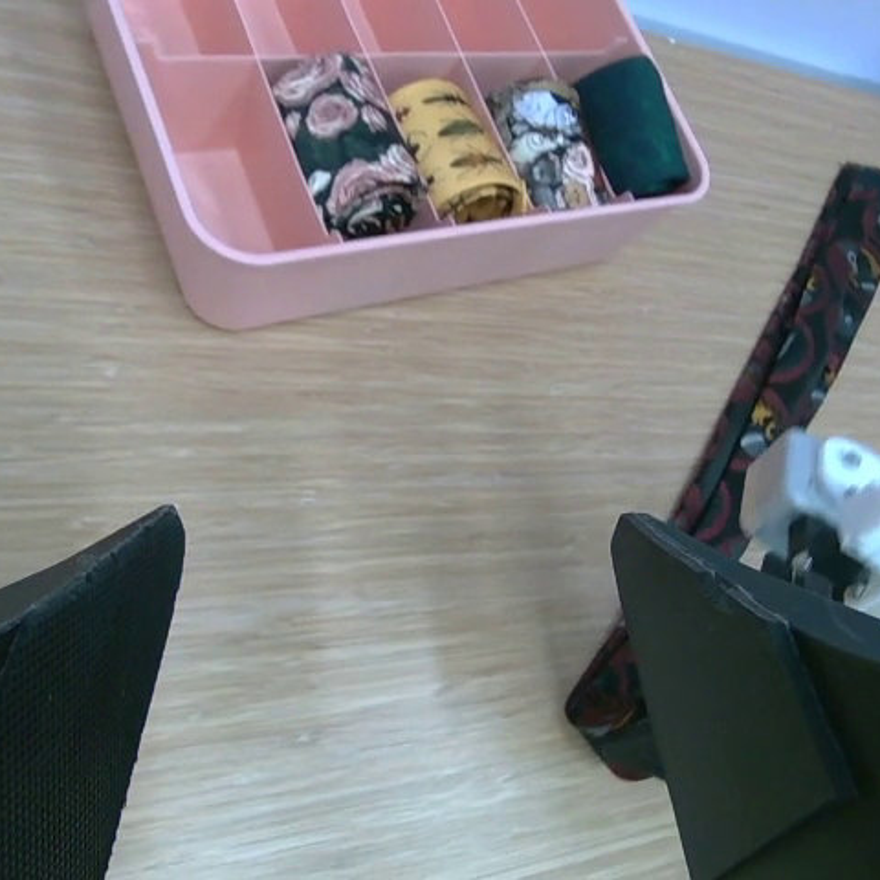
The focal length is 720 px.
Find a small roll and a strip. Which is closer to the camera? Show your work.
Small roll: pixel (354, 160), depth ≈ 32.5 cm
Strip: pixel (787, 380), depth ≈ 49.9 cm
Compare the depths: 32.5 < 49.9
Closer: small roll
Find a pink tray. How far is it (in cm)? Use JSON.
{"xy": [191, 65], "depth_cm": 33.0}
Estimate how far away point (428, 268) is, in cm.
36.7
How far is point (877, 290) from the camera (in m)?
0.59
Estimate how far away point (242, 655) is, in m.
0.32
